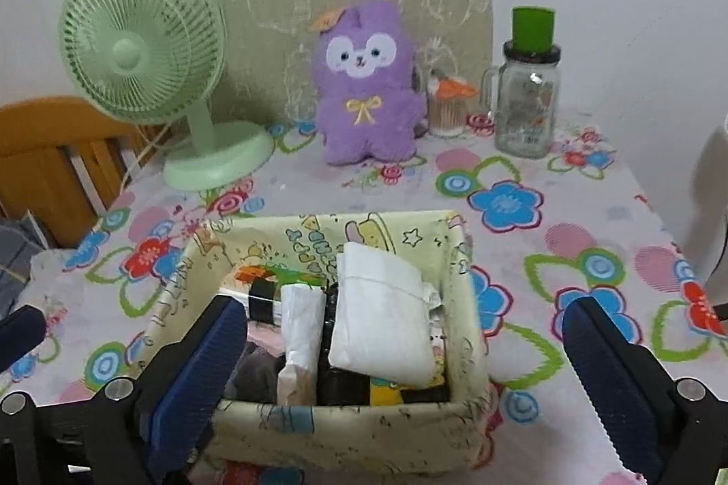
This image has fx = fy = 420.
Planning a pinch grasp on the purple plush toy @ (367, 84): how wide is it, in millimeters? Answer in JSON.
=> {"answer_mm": 127}
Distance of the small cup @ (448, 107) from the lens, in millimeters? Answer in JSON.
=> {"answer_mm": 556}
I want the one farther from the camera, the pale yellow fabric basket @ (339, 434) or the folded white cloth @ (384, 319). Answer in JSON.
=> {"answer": "folded white cloth"}
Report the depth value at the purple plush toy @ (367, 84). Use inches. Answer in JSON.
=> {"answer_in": 19.8}
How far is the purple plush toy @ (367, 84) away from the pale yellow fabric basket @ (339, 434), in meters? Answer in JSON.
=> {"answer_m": 0.409}
